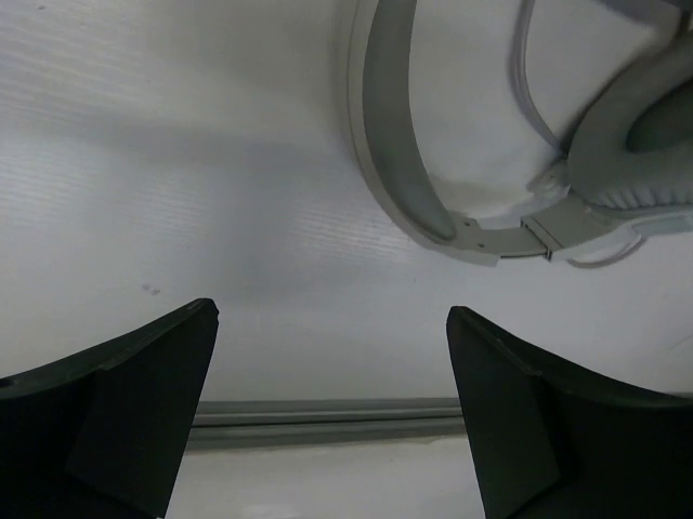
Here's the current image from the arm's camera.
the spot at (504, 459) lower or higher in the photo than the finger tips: lower
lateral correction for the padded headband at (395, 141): right
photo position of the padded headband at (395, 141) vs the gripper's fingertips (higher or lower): higher
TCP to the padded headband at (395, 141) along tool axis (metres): 0.08
